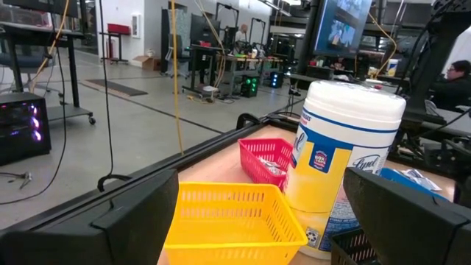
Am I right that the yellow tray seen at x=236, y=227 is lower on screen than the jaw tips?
Yes.

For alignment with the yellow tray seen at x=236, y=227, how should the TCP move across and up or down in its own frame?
12 millimetres to the left and 180 millimetres down.

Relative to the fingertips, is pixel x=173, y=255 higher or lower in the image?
Lower.

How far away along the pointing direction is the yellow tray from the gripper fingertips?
Approx. 172 millimetres.

